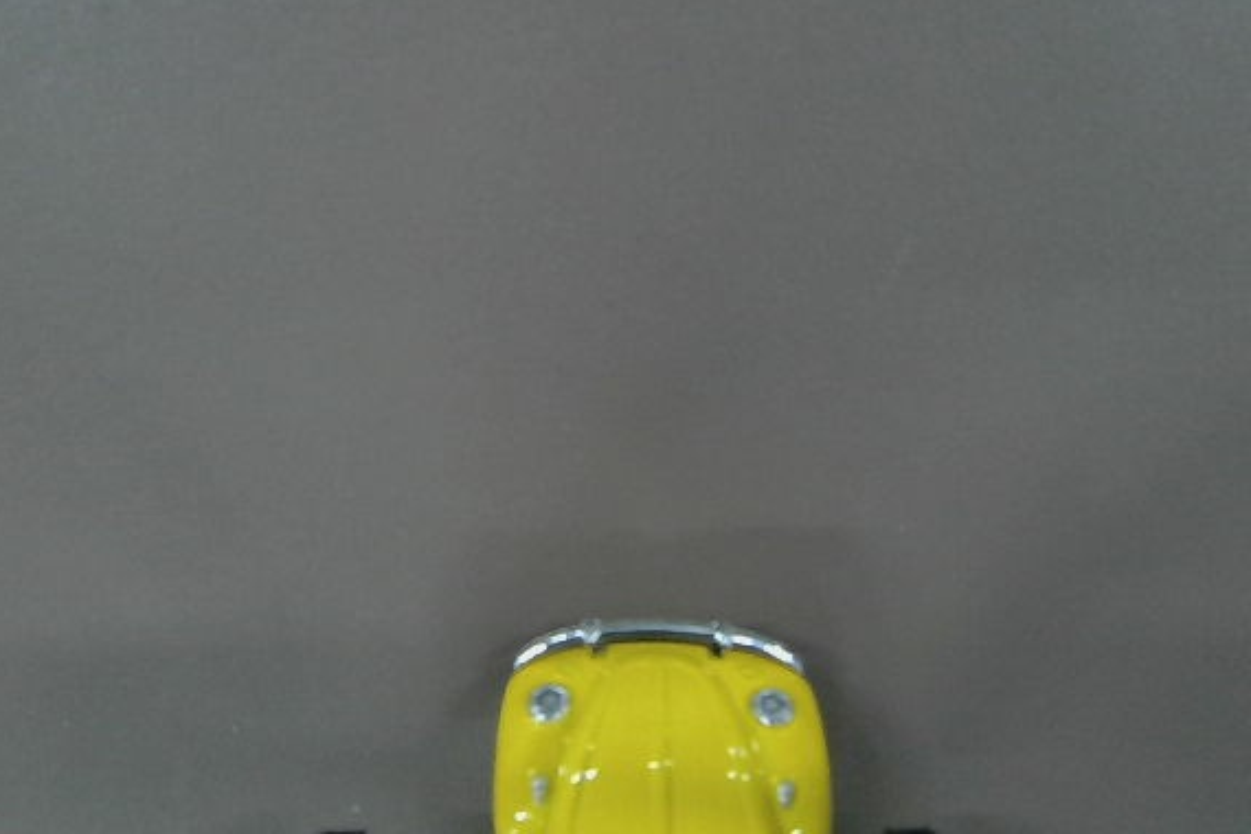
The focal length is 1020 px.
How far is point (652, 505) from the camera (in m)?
0.164
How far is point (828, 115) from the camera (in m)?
0.159
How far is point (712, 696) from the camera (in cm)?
14.2
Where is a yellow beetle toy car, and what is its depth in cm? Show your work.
Position in the image: (639, 725)
Endpoints: (499, 727), (821, 727)
Apparent span = 821 - 499 = 322 px
True span ~ 4.5 cm
Depth = focal length * true span / apparent span = 1020 * 4.5 / 322 = 14.3 cm
